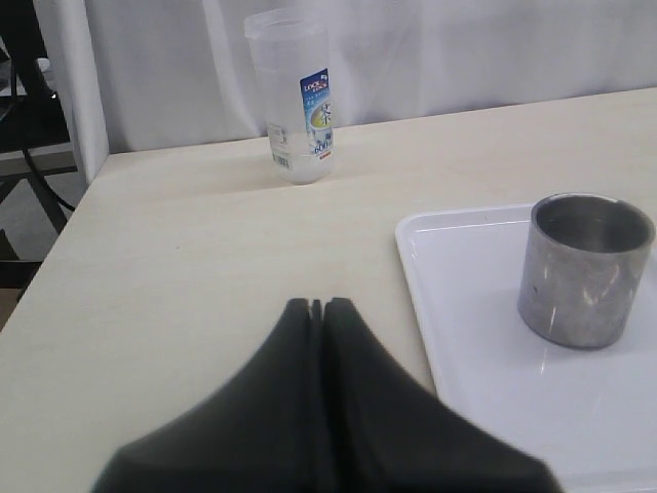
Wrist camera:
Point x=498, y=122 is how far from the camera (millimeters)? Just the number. 649
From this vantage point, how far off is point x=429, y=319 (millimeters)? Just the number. 376
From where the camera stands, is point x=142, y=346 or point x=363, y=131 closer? point x=142, y=346
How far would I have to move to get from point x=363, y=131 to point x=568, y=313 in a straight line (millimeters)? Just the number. 390
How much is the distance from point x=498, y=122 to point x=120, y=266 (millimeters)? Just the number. 478
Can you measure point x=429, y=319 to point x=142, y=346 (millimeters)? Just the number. 216
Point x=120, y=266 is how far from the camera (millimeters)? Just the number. 467
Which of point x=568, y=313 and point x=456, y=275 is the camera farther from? point x=456, y=275
